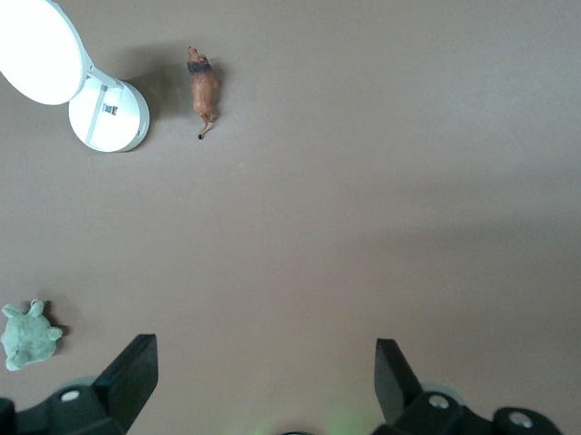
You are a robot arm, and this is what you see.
Query: Please report the distance between the lens and the surface at (279, 1).
Result: approx. 0.574 m
Query: Now determine: the surface at (471, 421) or the surface at (226, 162), which is farther from the camera?
Result: the surface at (226, 162)
Query: Find the depth of the surface at (143, 191).
Result: approx. 0.638 m
Query: How far from the camera would you say the surface at (221, 68) is?
Result: approx. 0.596 m
